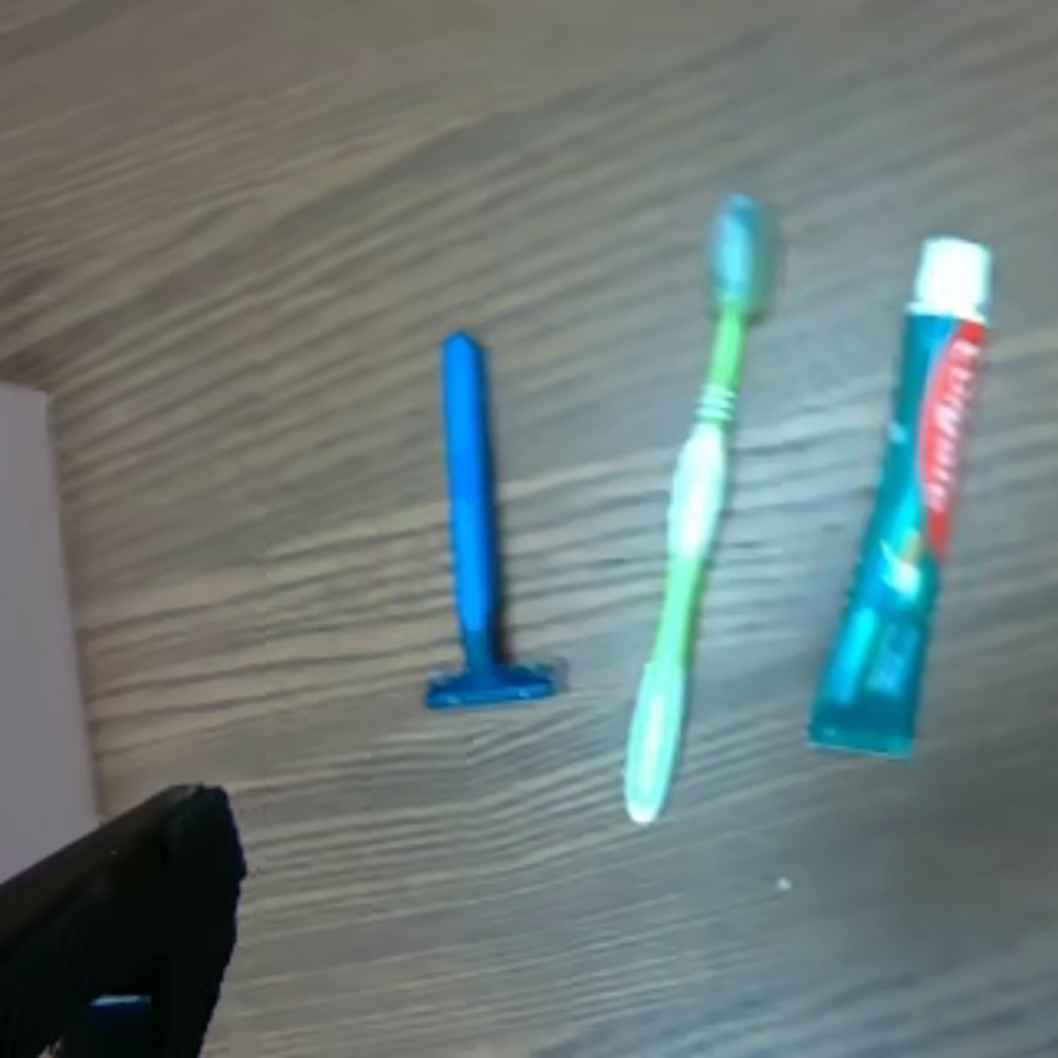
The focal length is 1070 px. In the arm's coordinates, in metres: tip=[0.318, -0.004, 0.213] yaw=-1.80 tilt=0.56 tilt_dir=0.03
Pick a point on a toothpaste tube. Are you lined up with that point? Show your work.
Toothpaste tube: pixel (862, 717)
Where the gripper would land: (790, 665)
Error right in the image ≈ 0.020 m
Error up in the image ≈ -0.013 m
Image right, in the arm's axes = (cos(yaw), sin(yaw)) = (cos(-1.80), sin(-1.80)) = (-0.227, -0.974)
Image up, in the arm's axes = (-sin(yaw), cos(yaw)) = (0.974, -0.227)
Move = error right × image right + error up × image up = 0.020 × (-0.227, -0.974) + (-0.013) × (0.974, -0.227) = (-0.017, -0.017) m
Target = tip + move = (0.318, -0.004) + (-0.017, -0.017) = (0.301, -0.021) m
Distance to move = √((-0.017)² + (-0.017)²) = 0.024 m
Lined up (within 0.02 m)? 0.024 ≥ 0.02, so no
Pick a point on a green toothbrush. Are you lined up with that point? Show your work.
Green toothbrush: pixel (737, 254)
Where the gripper would land: (790, 665)
Error right in the image ≈ -0.015 m
Error up in the image ≈ 0.121 m
Image right, in the arm's axes = (cos(yaw), sin(yaw)) = (cos(-1.80), sin(-1.80)) = (-0.227, -0.974)
Image up, in the arm's axes = (-sin(yaw), cos(yaw)) = (0.974, -0.227)
Move = error right × image right + error up × image up = -0.015 × (-0.227, -0.974) + 0.121 × (0.974, -0.227) = (0.121, -0.013) m
Target = tip + move = (0.318, -0.004) + (0.121, -0.013) = (0.439, -0.017) m
Distance to move = √(0.121² + (-0.013)²) = 0.122 m
Lined up (within 0.02 m)? 0.122 ≥ 0.02, so no
